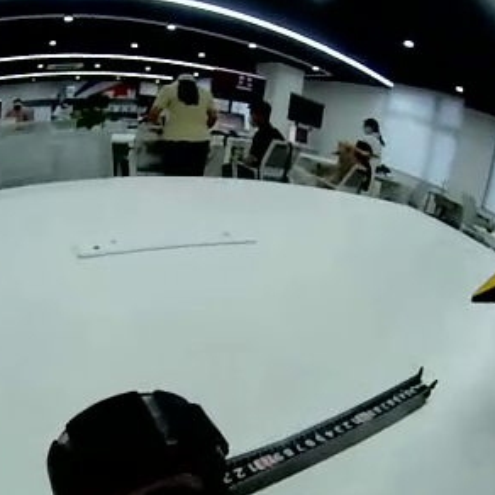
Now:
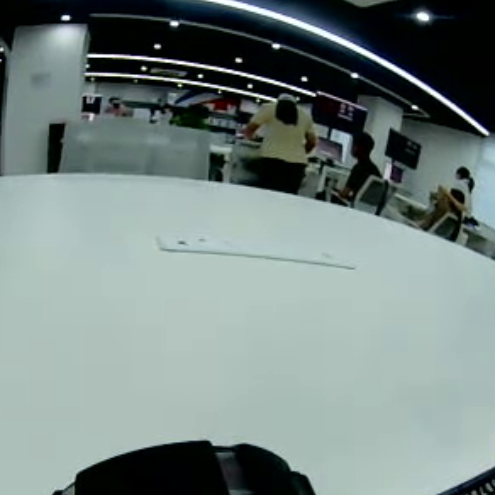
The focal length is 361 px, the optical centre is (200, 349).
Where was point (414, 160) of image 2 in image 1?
[318, 119]
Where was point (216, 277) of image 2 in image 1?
[133, 274]
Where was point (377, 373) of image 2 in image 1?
[280, 333]
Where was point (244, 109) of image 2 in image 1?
[144, 92]
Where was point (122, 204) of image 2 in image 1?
[39, 216]
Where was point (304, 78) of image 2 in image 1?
[201, 54]
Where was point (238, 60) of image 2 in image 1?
[134, 45]
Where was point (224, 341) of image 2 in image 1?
[147, 329]
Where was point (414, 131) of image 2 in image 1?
[316, 91]
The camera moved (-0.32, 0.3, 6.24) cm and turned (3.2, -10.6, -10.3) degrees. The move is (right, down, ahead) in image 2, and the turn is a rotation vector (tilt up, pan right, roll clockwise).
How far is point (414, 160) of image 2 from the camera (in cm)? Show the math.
Match in image 1: (318, 119)
Lens distortion: too large to triangulate
Estimated depth ≈ 414.1 cm
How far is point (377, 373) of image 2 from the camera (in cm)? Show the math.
Match in image 1: (280, 333)
Lens distortion: too large to triangulate
Estimated depth ≈ 28.3 cm
